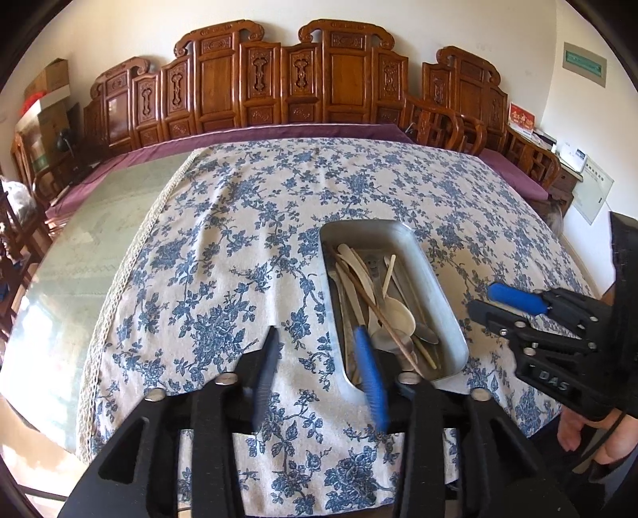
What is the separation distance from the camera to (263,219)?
1.257 ft

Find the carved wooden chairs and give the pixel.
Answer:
(342,75)

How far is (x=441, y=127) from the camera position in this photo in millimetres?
823

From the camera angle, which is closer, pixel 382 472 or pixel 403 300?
pixel 382 472

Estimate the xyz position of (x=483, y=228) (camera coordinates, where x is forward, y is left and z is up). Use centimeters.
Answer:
(40.3, -32.8, 8.5)

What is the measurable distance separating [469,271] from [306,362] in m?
0.275

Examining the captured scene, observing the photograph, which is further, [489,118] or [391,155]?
[489,118]

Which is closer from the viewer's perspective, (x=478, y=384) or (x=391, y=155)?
(x=478, y=384)

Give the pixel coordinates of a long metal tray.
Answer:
[434,299]

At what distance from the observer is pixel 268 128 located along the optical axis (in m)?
1.059

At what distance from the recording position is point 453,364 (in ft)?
0.687

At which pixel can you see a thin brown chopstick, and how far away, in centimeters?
(370, 302), 26.9 centimeters

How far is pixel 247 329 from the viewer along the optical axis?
258mm

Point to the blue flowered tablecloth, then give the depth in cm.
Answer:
(223, 247), 34.0 cm

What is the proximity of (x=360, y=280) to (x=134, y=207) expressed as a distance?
1.645 feet

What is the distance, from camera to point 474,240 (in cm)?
37.7

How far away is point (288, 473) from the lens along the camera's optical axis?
0.160 metres

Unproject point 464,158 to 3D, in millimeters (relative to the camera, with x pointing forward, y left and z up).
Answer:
(665, -497, 384)

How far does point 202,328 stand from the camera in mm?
255

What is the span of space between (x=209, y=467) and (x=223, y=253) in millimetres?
319

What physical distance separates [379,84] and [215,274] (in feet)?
4.373
